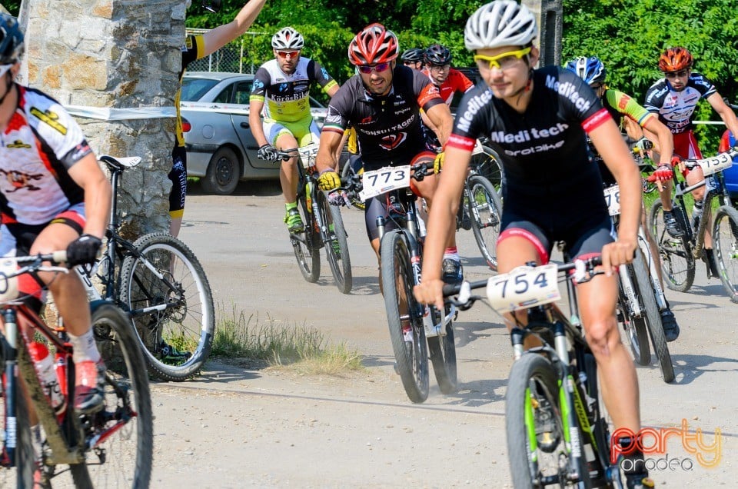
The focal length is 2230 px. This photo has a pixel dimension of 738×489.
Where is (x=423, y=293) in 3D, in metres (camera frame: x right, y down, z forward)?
(0.20, 0.18, 8.29)

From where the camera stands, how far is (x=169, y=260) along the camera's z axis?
13597 mm

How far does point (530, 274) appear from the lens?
800cm

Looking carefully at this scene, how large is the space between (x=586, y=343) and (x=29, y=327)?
216cm

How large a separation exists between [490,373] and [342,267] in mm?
5381

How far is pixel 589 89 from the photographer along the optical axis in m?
9.00

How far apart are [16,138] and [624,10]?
1249 inches

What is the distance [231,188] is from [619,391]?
25.2 metres

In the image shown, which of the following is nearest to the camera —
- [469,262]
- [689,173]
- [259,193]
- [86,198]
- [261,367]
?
[86,198]

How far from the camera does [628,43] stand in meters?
38.6

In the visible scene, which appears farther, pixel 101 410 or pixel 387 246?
pixel 387 246

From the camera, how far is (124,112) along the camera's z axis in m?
13.6

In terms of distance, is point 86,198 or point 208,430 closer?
point 86,198

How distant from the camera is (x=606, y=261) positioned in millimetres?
8004

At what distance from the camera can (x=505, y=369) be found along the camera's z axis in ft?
48.4

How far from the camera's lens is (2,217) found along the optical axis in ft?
30.0

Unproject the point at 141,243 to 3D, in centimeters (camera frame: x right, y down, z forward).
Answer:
(-134, -1, 1311)

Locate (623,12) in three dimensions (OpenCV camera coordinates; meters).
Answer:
(4.48, -4.08, 39.26)

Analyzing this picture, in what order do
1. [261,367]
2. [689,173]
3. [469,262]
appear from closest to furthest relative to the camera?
[261,367] → [689,173] → [469,262]

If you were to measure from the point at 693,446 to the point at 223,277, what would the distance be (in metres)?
9.79

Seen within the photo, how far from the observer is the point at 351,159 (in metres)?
17.2

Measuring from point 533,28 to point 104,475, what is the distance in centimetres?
253

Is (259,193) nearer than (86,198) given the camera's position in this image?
No
